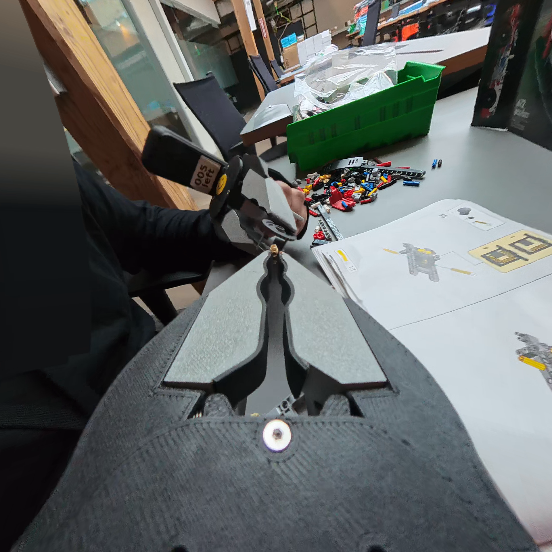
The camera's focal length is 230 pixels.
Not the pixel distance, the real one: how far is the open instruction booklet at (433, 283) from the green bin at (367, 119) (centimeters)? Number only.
39.3

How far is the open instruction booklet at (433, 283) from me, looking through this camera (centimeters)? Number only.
22.1

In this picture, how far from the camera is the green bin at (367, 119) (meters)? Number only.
0.455

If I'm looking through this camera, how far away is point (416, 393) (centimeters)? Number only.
6.2

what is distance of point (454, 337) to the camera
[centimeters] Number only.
17.8

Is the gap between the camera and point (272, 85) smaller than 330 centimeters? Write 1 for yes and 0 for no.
1

